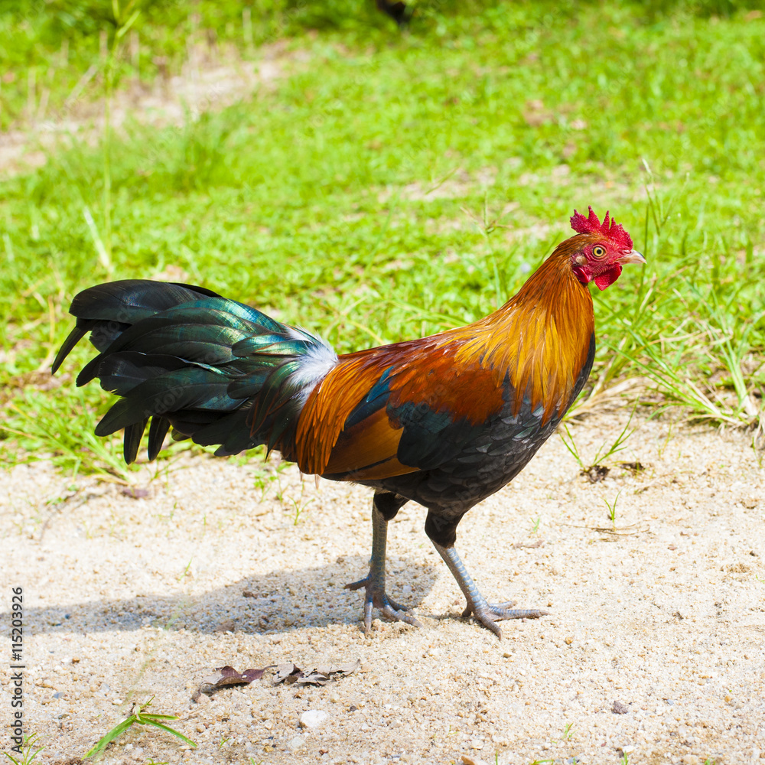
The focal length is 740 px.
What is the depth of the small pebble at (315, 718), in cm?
248.4
